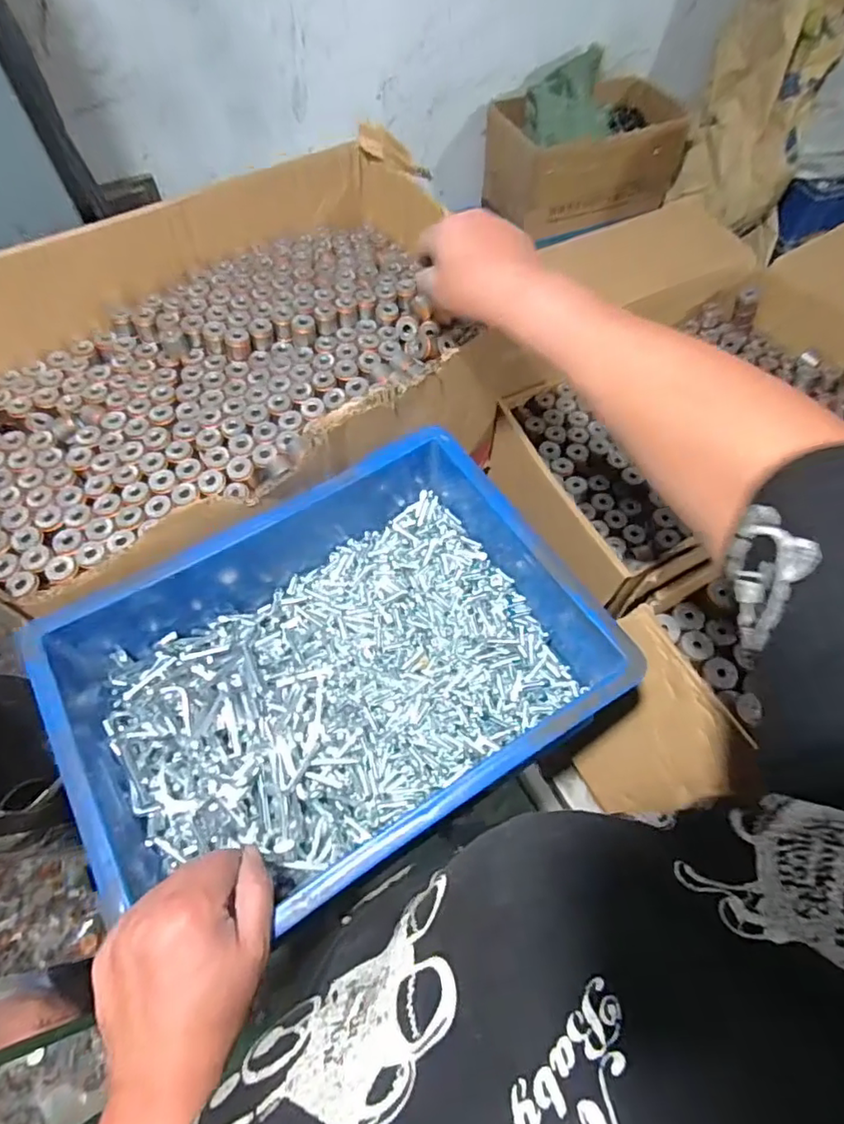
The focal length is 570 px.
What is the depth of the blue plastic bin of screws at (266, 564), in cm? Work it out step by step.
Edge pixels: (99, 906), (632, 640)
Physical size ~ 51.1 cm
Apparent size = sqrt((632 - 99)**2 + (906 - 640)**2) = 596 px
Depth = focal length * physical size / apparent size = 570 * 51.1 / 596 = 48.9 cm
